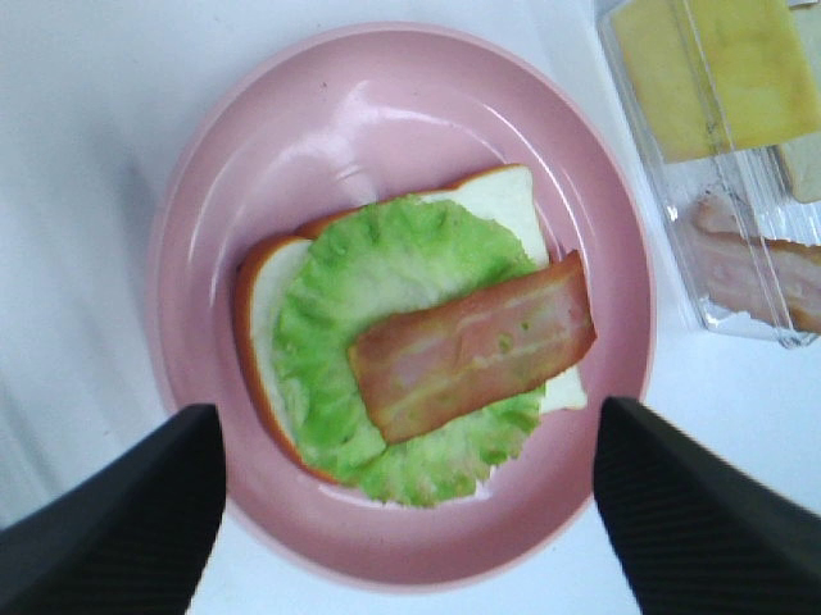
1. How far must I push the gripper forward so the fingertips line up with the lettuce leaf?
about 11.7 centimeters
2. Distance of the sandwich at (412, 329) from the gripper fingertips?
about 10.6 centimeters
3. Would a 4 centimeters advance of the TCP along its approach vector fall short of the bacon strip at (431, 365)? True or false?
true
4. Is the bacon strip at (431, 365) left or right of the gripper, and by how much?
right by 1.0 centimeters
